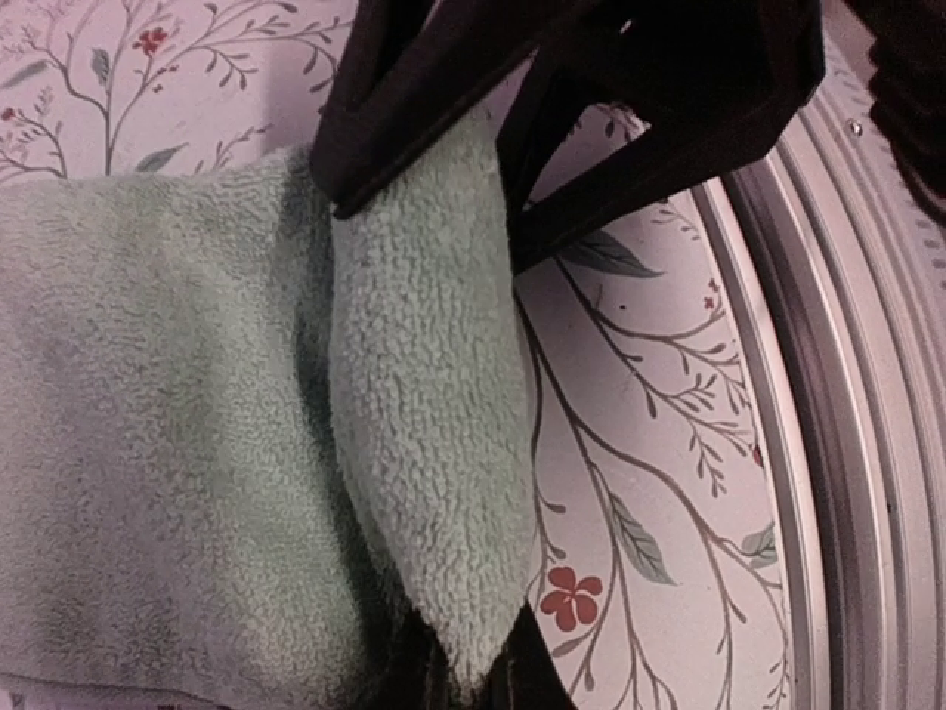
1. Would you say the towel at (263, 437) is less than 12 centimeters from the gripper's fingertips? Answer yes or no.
Yes
